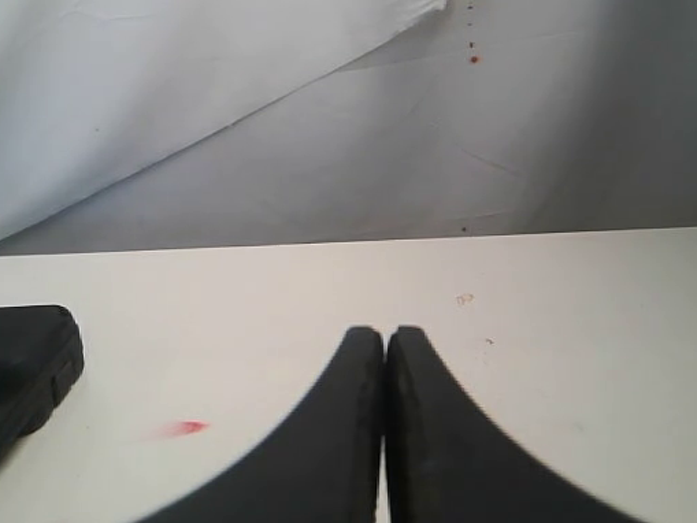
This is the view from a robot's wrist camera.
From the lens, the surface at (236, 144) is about 0.929 meters away.
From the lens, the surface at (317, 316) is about 0.582 meters away.
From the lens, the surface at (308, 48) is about 0.864 meters away.
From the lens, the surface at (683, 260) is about 0.632 meters away.
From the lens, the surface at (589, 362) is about 0.503 meters away.
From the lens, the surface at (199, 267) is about 0.681 meters away.
